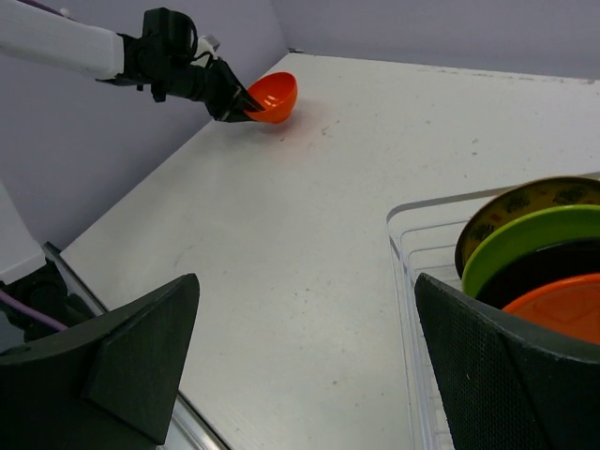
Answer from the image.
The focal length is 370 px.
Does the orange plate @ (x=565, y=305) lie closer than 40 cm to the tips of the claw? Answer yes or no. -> yes
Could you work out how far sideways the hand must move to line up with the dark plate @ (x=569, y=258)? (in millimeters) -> My estimate is 185 mm right.
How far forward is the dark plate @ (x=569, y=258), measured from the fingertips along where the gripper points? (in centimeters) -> The dark plate @ (x=569, y=258) is 6.7 cm ahead.
